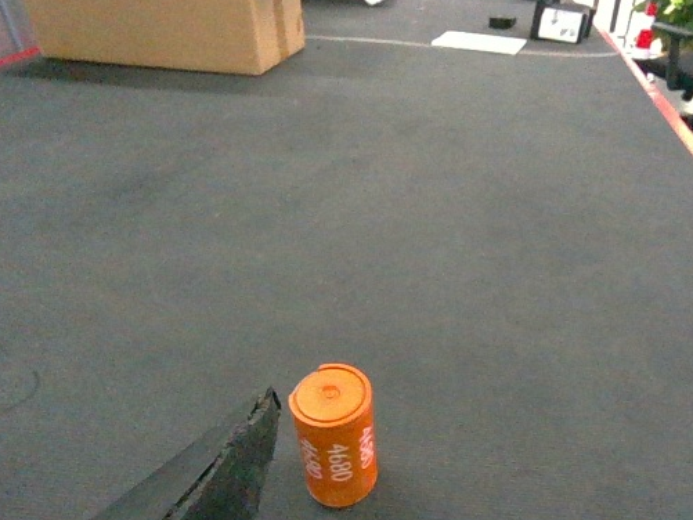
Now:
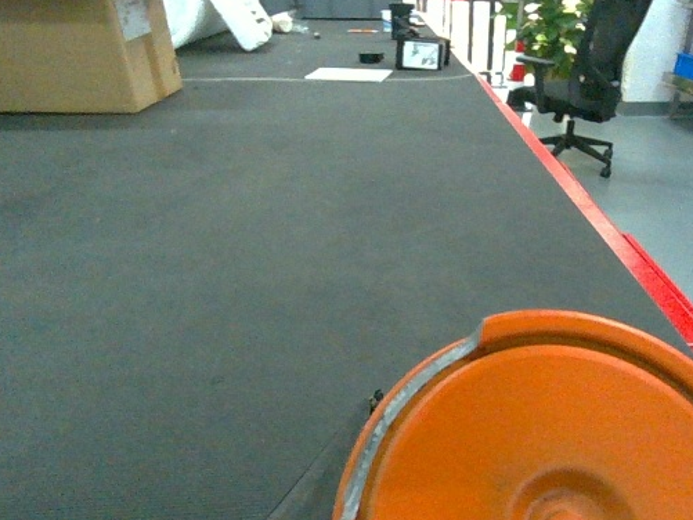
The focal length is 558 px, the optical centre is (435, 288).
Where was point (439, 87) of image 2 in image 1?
[580, 67]
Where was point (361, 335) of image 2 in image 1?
[521, 433]
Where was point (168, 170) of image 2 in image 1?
[290, 154]
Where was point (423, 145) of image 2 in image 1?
[571, 147]
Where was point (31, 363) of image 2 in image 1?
[141, 417]
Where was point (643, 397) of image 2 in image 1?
out of view
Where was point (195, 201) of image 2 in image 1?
[319, 199]
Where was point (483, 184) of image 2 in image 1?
[647, 210]
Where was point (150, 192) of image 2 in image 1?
[271, 182]
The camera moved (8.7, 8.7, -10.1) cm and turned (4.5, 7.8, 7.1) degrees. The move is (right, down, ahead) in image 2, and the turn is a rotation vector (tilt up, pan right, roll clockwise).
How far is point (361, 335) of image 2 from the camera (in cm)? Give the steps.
Match in image 1: (521, 433)
Lens distortion: small
With the camera's turn undone = (521, 433) rotated by (-4.5, -7.8, -7.1) degrees = (466, 471)
Disparity in y = 471 - 335 = 136 px
Pixels from centre = 471 - 288 = 183 px
Depth = (focal length × move down - pixels from centre × move ahead) / disparity = (558 × 8.7 - 183 × (-10.1)) / 136 = (4854.6 - (-1848.3)) / 136 = 6702.9 / 136 = 49.3 cm
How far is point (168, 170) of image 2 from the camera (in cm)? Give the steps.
Match in image 1: (290, 154)
Lens distortion: small
With the camera's turn undone = (290, 154) rotated by (-4.5, -7.8, -7.1) degrees = (195, 219)
Disparity in y = 219 - 170 = 49 px
Pixels from centre = 219 - 288 = -69 px
Depth = (focal length × move down - pixels from centre × move ahead) / disparity = (558 × 8.7 - (-69) × (-10.1)) / 49 = (4854.6 - 696.9) / 49 = 4157.7 / 49 = 84.9 cm
